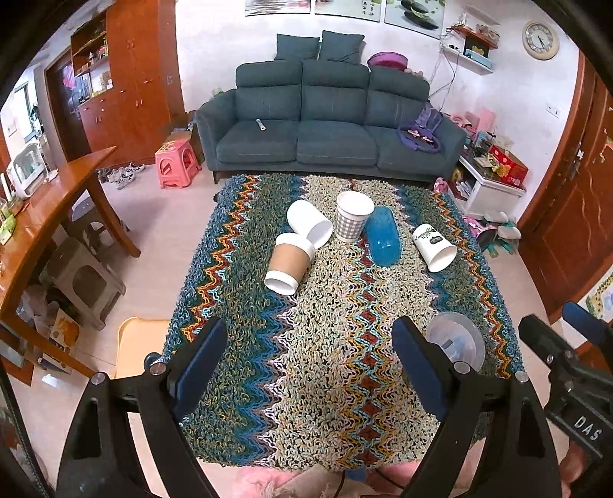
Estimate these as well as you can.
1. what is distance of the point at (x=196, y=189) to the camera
167.8 centimetres
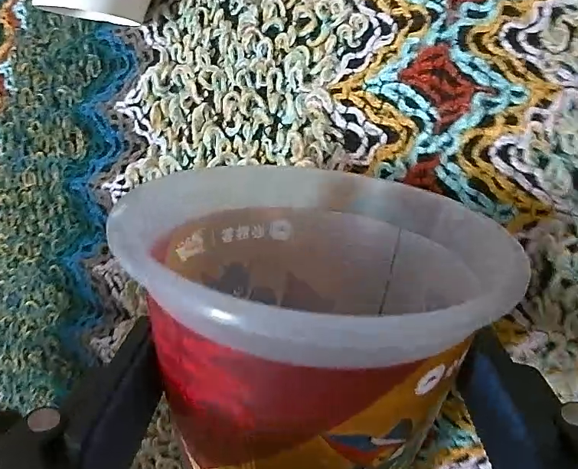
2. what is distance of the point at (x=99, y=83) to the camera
20.8 centimetres
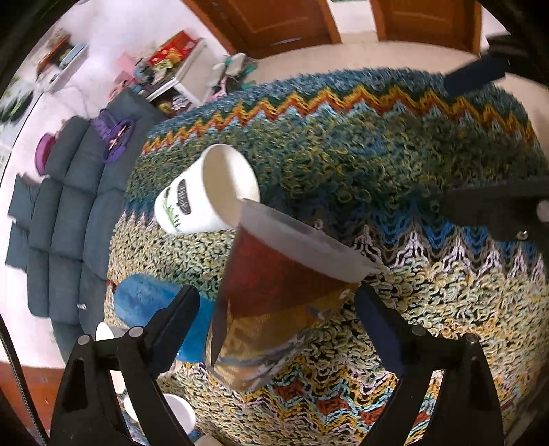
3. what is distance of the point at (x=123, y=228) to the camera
30.2 centimetres
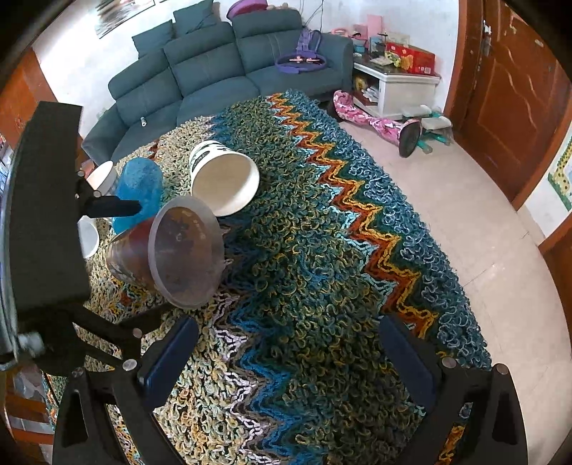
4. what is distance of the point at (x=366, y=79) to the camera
126.1 centimetres
